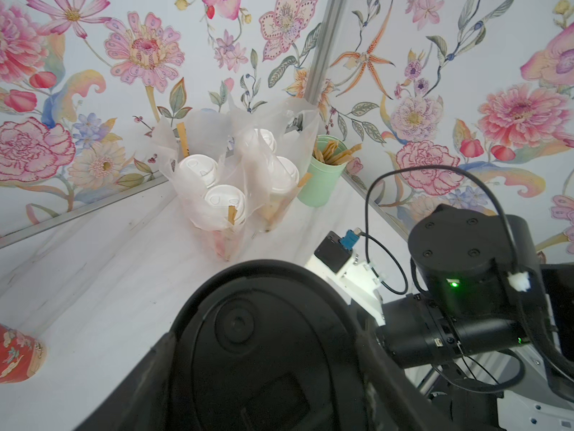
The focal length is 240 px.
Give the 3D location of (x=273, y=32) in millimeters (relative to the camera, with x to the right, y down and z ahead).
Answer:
(-36, -432, 599)

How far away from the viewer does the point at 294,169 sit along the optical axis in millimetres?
472

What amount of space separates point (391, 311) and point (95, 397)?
49.6 centimetres

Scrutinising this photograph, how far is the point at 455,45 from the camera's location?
1.647 feet

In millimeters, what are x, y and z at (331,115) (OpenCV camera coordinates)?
(141, -305, 798)

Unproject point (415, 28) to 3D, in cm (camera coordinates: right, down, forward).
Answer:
(27.5, -37.6, 53.5)

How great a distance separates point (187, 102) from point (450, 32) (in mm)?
585

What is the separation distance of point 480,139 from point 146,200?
2.566 feet

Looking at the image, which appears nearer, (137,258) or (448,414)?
(448,414)

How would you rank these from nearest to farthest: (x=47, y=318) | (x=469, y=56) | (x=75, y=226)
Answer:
1. (x=47, y=318)
2. (x=469, y=56)
3. (x=75, y=226)

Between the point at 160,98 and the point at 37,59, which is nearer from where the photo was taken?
the point at 37,59

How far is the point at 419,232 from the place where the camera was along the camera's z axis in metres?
0.211

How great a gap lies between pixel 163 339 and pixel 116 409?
2.8cm

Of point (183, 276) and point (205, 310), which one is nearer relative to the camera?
point (205, 310)

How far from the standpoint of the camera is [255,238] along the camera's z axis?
61.0 cm

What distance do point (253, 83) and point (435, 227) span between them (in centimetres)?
62.6

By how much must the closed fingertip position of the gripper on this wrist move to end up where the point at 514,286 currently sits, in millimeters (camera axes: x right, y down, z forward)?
(147, -8, 65)

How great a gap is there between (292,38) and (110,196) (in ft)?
2.067

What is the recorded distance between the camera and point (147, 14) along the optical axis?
417 millimetres

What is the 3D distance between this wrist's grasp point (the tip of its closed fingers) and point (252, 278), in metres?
0.025

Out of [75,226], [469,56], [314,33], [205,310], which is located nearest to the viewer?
[205,310]

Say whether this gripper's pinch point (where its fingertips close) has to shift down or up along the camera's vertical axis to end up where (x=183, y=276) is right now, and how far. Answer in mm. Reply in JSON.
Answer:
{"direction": "down", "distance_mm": 79}

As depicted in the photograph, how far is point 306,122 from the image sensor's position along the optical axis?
1.625 feet

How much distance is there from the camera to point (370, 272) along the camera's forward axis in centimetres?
26.4

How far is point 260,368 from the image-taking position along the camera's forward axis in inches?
3.42

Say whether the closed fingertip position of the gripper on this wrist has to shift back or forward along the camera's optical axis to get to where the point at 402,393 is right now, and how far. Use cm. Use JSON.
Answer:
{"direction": "back", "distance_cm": 2.6}

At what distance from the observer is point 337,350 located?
0.298ft
